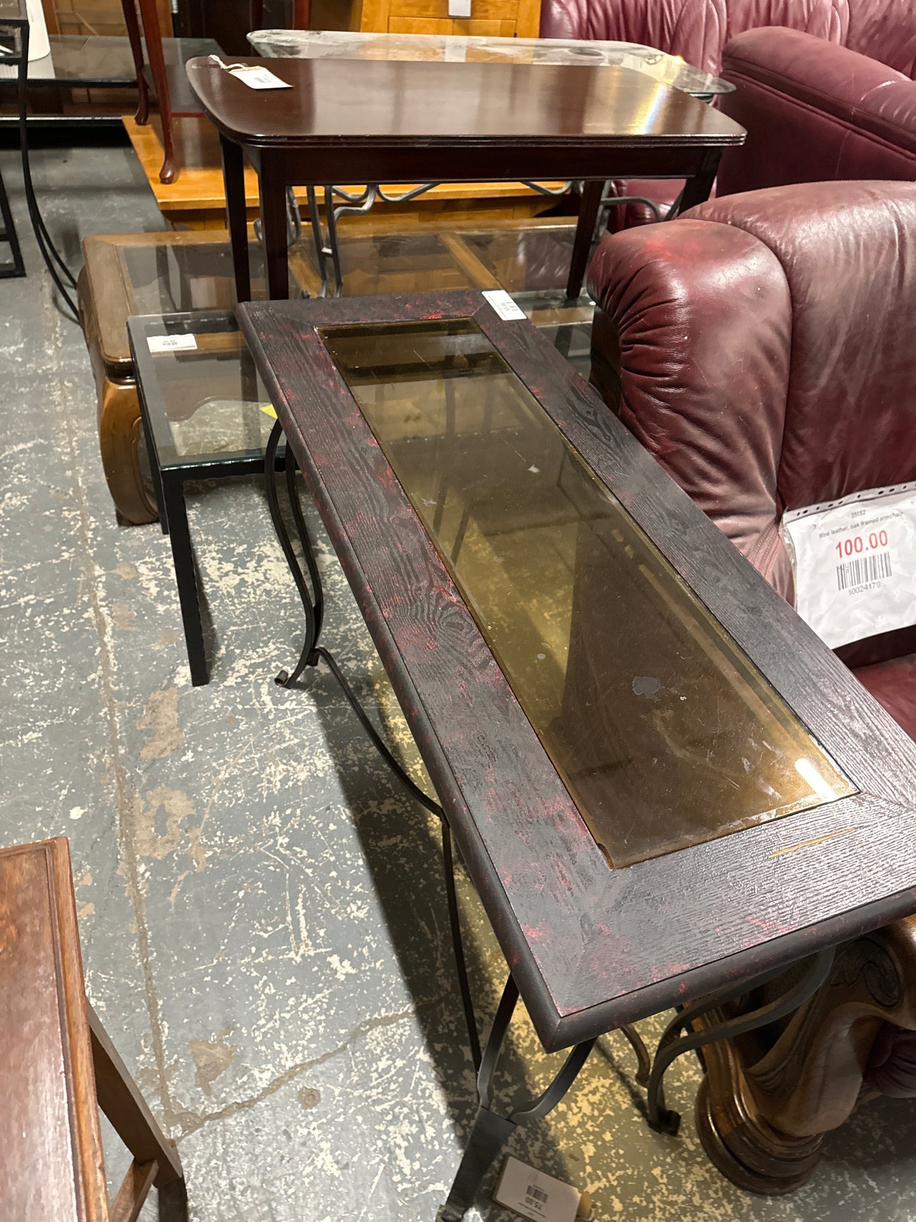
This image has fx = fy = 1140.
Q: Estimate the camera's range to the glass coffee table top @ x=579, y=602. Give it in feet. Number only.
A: 4
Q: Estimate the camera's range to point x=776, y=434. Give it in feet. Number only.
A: 5
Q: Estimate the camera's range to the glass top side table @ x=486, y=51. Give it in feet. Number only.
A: 8
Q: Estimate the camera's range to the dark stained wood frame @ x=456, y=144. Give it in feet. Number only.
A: 6
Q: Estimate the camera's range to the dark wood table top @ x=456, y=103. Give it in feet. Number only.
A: 6
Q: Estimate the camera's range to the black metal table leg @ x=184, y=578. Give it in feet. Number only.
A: 6
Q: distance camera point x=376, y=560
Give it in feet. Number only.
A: 4
